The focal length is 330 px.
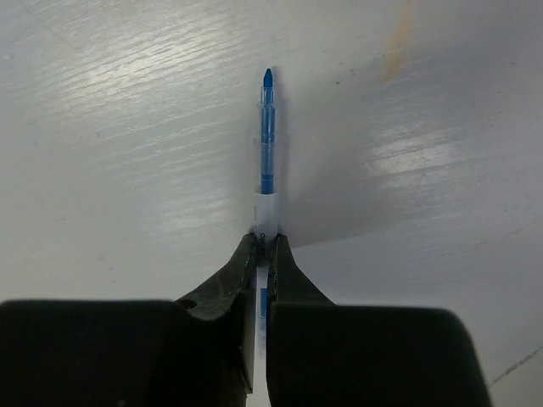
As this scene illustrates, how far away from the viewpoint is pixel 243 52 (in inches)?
4.48

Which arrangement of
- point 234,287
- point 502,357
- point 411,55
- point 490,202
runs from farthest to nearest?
1. point 502,357
2. point 490,202
3. point 411,55
4. point 234,287

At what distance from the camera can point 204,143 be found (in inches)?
5.09

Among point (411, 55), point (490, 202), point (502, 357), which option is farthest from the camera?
point (502, 357)

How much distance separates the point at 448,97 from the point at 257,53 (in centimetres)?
6.9

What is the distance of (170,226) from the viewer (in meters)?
0.148

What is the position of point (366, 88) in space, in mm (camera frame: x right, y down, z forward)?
(31, -40, 117)

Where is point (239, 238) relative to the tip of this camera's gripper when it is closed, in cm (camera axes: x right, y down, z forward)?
(-1.2, -0.2, 0.0)

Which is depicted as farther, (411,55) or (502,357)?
(502,357)

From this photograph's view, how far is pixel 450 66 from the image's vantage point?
4.44 inches

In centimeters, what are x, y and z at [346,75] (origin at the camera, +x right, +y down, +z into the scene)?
(2.4, -4.4, 11.6)

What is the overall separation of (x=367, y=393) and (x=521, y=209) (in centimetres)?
14.3

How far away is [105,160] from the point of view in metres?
0.134

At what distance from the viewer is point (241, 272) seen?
9.8 centimetres

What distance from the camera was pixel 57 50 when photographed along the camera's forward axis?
0.379ft

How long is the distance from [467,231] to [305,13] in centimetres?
10.9

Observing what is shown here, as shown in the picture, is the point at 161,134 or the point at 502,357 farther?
the point at 502,357

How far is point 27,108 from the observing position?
0.412 ft

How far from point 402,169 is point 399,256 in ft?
0.141

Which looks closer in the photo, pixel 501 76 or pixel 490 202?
pixel 501 76

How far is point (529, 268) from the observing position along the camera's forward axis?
0.151m

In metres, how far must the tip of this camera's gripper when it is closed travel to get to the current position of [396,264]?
0.061

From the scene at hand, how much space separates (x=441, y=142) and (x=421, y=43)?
37 millimetres

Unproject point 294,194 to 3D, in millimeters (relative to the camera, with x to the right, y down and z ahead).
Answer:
(7, -3, 138)

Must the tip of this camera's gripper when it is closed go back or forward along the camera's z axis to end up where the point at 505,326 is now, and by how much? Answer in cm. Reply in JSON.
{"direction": "forward", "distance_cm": 1.9}

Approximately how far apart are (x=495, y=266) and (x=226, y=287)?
0.130 meters

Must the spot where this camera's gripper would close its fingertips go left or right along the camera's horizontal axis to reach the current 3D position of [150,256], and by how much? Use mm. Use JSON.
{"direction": "left", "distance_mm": 55}
